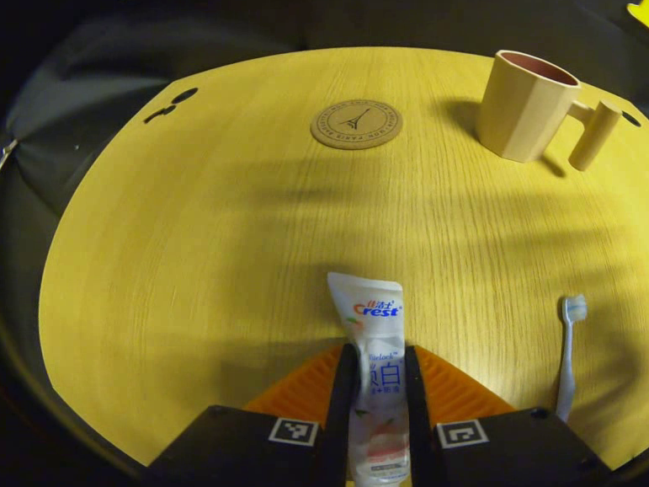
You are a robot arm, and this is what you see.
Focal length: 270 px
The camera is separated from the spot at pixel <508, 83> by 5 in.
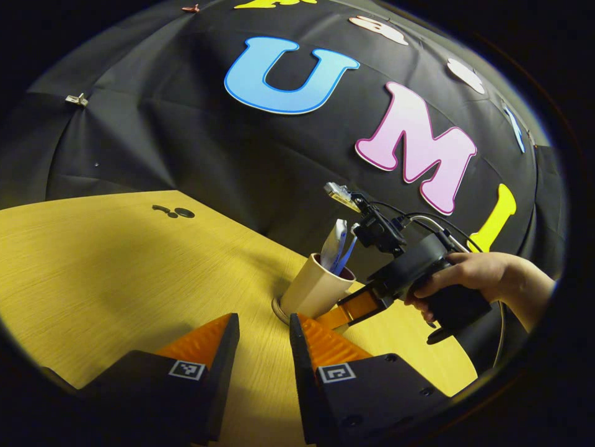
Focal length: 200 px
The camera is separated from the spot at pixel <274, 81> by 15 in.
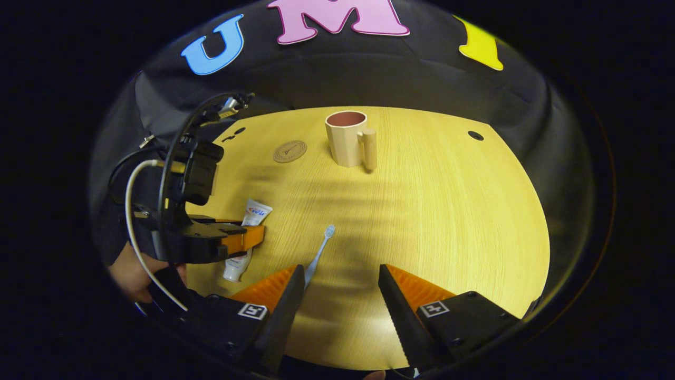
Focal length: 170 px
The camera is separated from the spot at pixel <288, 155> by 15 in.
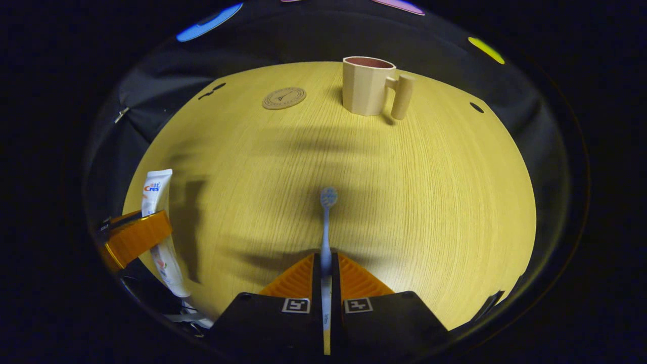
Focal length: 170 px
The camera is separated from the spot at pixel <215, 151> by 9 in.
